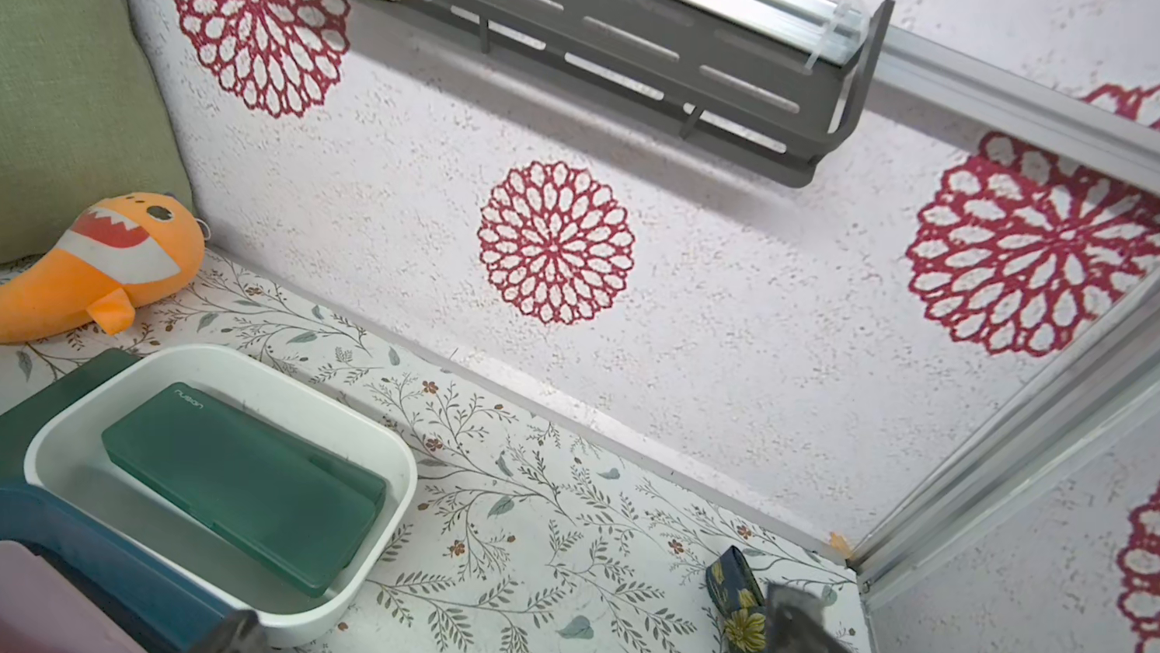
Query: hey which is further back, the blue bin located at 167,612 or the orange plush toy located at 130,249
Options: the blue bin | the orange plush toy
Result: the orange plush toy
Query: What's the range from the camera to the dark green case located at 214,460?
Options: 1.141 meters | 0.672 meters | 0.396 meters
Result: 0.396 meters
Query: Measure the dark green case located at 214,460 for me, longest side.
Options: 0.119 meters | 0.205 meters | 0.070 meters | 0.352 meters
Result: 0.205 meters
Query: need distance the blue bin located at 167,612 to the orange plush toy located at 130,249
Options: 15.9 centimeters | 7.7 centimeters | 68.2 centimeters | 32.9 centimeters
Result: 32.9 centimeters
